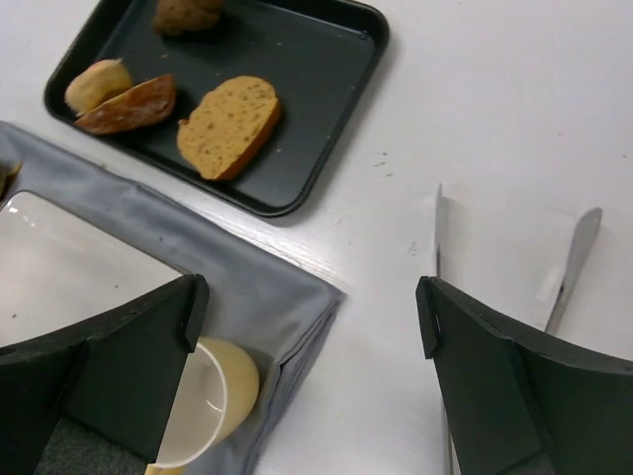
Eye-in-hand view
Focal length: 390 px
Find the depth of the surface at column 298, row 224.
(A) 0.555 m (B) 0.372 m
=> B
Does the surface at column 41, row 429 or the surface at column 148, row 320 sit farther from the camera?
(A) the surface at column 41, row 429 (B) the surface at column 148, row 320
=> B
Which is farther out, the surface at column 600, row 295 or the surface at column 312, row 155?
(A) the surface at column 600, row 295 (B) the surface at column 312, row 155
=> B
Give the range difference of the surface at column 352, row 148 relative to the surface at column 373, row 387.
(A) 0.053 m (B) 0.088 m
=> A
Say how far the surface at column 298, row 224 is from the surface at column 373, row 387.
(A) 0.161 m (B) 0.231 m (C) 0.333 m
=> A
